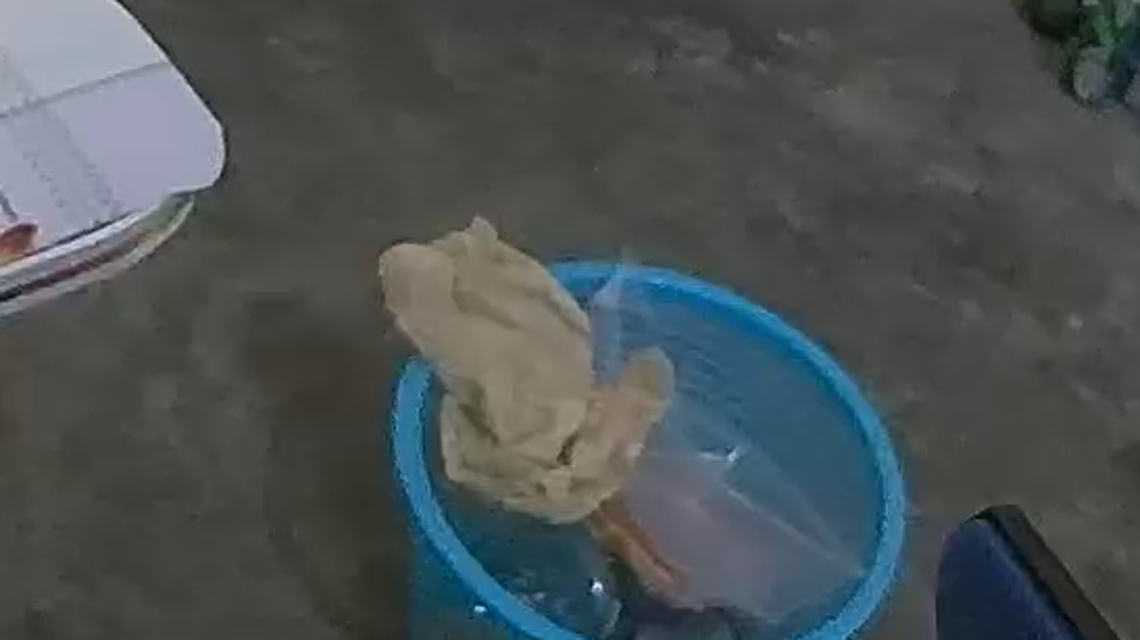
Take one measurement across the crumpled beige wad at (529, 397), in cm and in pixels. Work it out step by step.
Real span ≈ 13.3 cm
Opposite edges: (382, 287), (630, 473)
Apparent span = √((630 − 382)² + (473 − 287)²) = 310 px
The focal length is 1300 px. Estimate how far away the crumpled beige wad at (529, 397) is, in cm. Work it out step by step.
Distance from the camera = focal length × real span / apparent span = 1300 × 13.3 / 310 = 55.8 cm
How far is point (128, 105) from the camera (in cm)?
27.4
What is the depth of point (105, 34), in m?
0.290
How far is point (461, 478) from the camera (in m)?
0.532
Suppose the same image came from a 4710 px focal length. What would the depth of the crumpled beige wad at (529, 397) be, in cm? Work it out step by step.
Distance from the camera = focal length × real span / apparent span = 4710 × 13.3 / 310 = 202.1 cm
